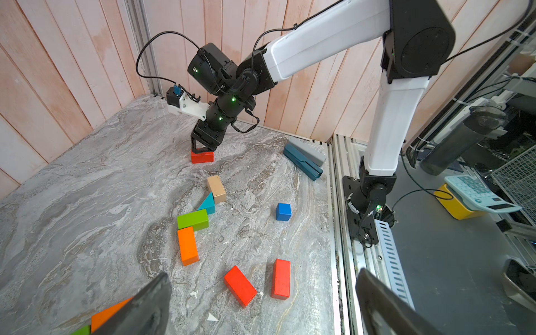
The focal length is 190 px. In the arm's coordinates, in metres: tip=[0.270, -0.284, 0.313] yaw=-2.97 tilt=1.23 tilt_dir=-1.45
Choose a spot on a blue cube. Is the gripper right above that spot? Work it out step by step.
Blue cube: at (283, 212)
Spot straight below the gripper: (239, 334)
Error right in the image ≈ 0.085 m
Error up in the image ≈ 0.208 m
Image right, in the arm's axes = (cos(yaw), sin(yaw)) = (cos(-2.97), sin(-2.97)) = (-0.985, -0.171)
Image up, in the arm's axes = (-sin(yaw), cos(yaw)) = (0.171, -0.985)
Move = error right × image right + error up × image up = 0.085 × (-0.985, -0.171) + 0.208 × (0.171, -0.985) = (-0.048, -0.219) m
Goal = tip + move = (0.270, -0.284) + (-0.048, -0.219) = (0.222, -0.503) m
Length of the move = √((-0.048)² + (-0.219)²) = 0.224 m
Lined up (within 0.02 m)? 0.224 ≥ 0.02, so no
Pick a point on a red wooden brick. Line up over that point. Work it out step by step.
Red wooden brick: at (243, 290)
Spot straight below the gripper: (239, 334)
Error right in the image ≈ 0.000 m
Error up in the image ≈ 0.055 m
Image right, in the arm's axes = (cos(yaw), sin(yaw)) = (cos(-2.97), sin(-2.97)) = (-0.985, -0.171)
Image up, in the arm's axes = (-sin(yaw), cos(yaw)) = (0.171, -0.985)
Move = error right × image right + error up × image up = 0.000 × (-0.985, -0.171) + 0.055 × (0.171, -0.985) = (0.009, -0.054) m
Goal = tip + move = (0.270, -0.284) + (0.009, -0.054) = (0.279, -0.338) m
Length of the move = √(0.009² + (-0.054)²) = 0.055 m
Lined up already (within 0.02 m)? 0.055 ≥ 0.02, so no
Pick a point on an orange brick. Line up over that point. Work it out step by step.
Orange brick: at (187, 237)
Spot straight below the gripper: (239, 334)
Error right in the image ≈ -0.115 m
Error up in the image ≈ 0.134 m
Image right, in the arm's axes = (cos(yaw), sin(yaw)) = (cos(-2.97), sin(-2.97)) = (-0.985, -0.171)
Image up, in the arm's axes = (-sin(yaw), cos(yaw)) = (0.171, -0.985)
Move = error right × image right + error up × image up = -0.115 × (-0.985, -0.171) + 0.134 × (0.171, -0.985) = (0.136, -0.112) m
Goal = tip + move = (0.270, -0.284) + (0.136, -0.112) = (0.406, -0.396) m
Length of the move = √(0.136² + (-0.112)²) = 0.176 m
Lined up already (within 0.02 m)? 0.176 ≥ 0.02, so no
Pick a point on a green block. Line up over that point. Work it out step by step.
Green block: at (196, 219)
Spot straight below the gripper: (239, 334)
Error right in the image ≈ -0.106 m
Error up in the image ≈ 0.172 m
Image right, in the arm's axes = (cos(yaw), sin(yaw)) = (cos(-2.97), sin(-2.97)) = (-0.985, -0.171)
Image up, in the arm's axes = (-sin(yaw), cos(yaw)) = (0.171, -0.985)
Move = error right × image right + error up × image up = -0.106 × (-0.985, -0.171) + 0.172 × (0.171, -0.985) = (0.134, -0.151) m
Goal = tip + move = (0.270, -0.284) + (0.134, -0.151) = (0.404, -0.435) m
Length of the move = √(0.134² + (-0.151)²) = 0.202 m
Lined up already (within 0.02 m)? 0.202 ≥ 0.02, so no
